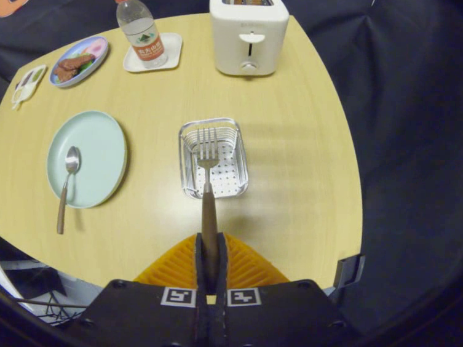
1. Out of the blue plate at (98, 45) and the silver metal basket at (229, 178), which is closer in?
the silver metal basket
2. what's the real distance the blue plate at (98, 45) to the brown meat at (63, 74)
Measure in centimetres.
13.8 cm
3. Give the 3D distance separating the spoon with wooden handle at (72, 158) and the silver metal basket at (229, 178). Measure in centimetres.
31.1 cm
